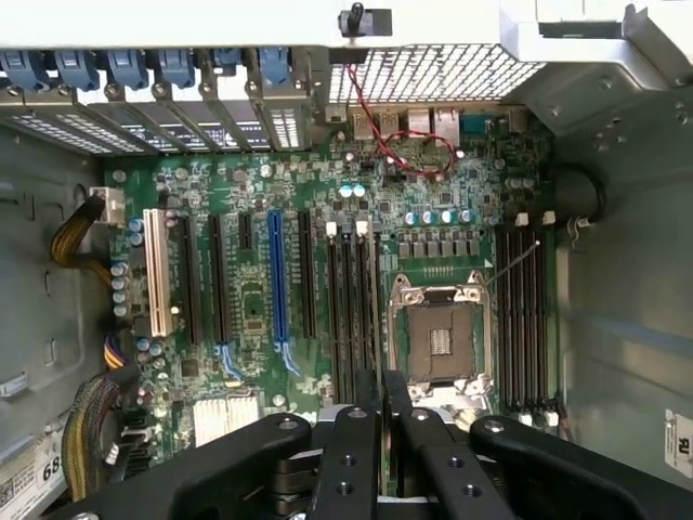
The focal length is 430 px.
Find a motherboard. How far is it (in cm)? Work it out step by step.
Position in the image: (275, 275)
Opposite edges: (113, 311), (551, 260)
Span in pixels = √((551 - 113)² + (311 - 260)²) = 441 px
True span ≈ 32.0 cm
Depth = focal length · true span / span in pixels = 430 · 32.0 / 441 = 31.2 cm
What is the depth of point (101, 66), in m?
0.183
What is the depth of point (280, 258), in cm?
29.9
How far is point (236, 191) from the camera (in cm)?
30.4
